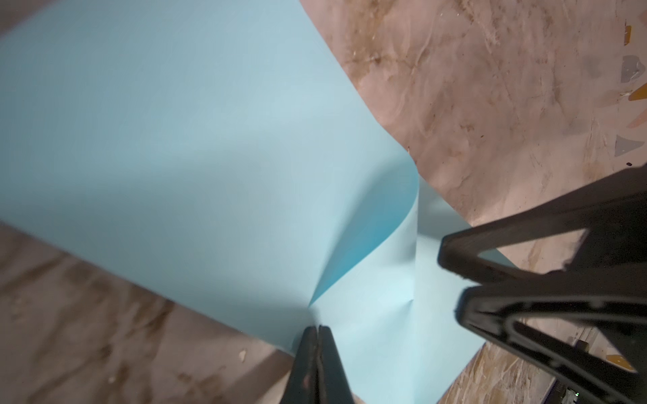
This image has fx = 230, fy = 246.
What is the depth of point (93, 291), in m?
0.061
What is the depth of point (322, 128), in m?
0.091
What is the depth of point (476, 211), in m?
0.158
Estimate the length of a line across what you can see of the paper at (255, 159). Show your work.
Real size: about 10.1 cm
Opposite edges: (183, 304), (318, 35)
Size in the image = sqrt((318 - 183)^2 + (304 - 35)^2) = 301 px
